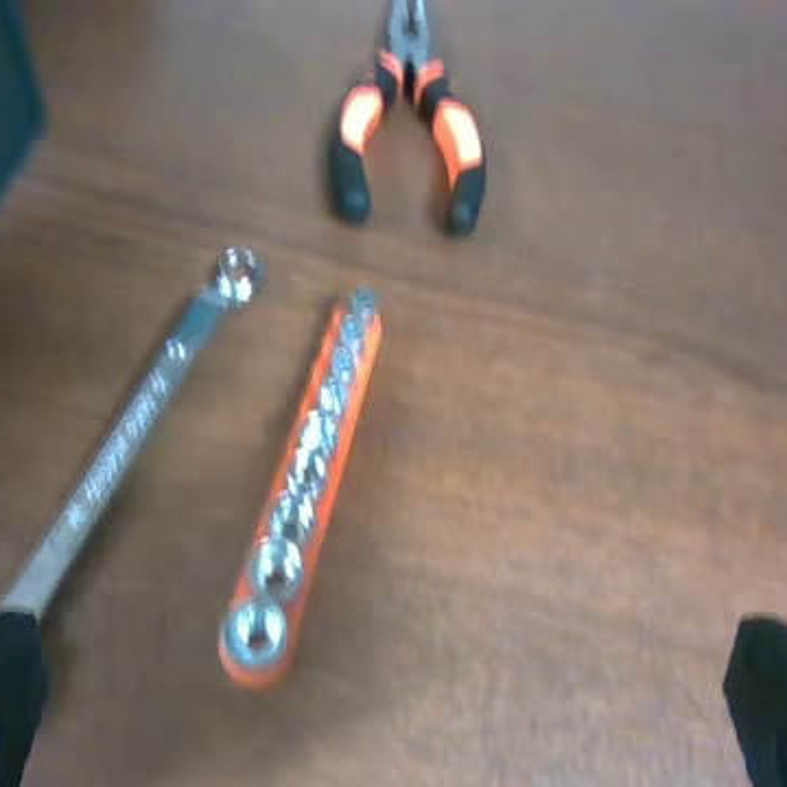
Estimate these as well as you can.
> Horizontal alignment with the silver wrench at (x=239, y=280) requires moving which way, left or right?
left
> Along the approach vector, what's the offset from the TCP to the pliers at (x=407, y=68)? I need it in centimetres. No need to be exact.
approximately 28 centimetres
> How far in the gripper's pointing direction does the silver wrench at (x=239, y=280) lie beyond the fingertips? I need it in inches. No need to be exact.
approximately 7 inches
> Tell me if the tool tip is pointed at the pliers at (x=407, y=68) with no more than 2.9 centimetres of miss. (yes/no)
no
